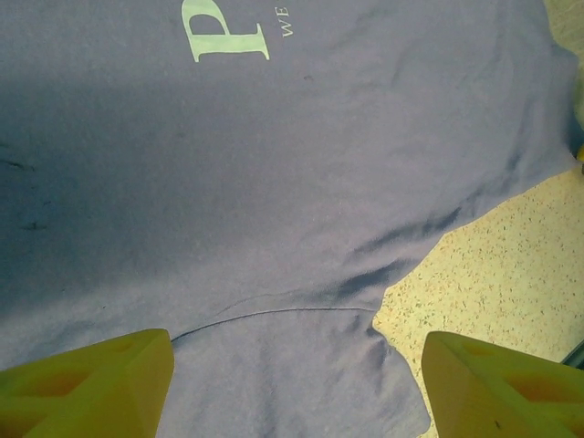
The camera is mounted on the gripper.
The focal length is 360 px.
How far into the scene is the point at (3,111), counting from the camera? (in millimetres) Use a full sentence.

The distance between the lens and the point at (3,111) is 143 mm.

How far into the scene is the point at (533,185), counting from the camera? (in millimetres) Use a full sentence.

The distance between the lens and the point at (533,185) is 366 mm.

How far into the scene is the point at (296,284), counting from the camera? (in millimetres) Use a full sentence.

The distance between the lens and the point at (296,284) is 205 mm.

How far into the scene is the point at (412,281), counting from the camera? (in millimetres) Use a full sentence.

The distance between the lens and the point at (412,281) is 258 mm.

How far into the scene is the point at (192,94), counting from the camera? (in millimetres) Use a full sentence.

The distance between the lens and the point at (192,94) is 185 mm.

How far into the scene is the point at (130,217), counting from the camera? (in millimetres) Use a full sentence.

The distance between the lens and the point at (130,217) is 163 mm.

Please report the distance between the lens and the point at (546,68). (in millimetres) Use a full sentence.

As far as I can tell, the point at (546,68) is 413 mm from the camera.

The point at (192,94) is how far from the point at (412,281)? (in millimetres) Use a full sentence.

distance from the point at (412,281) to the point at (192,94) is roughly 193 mm

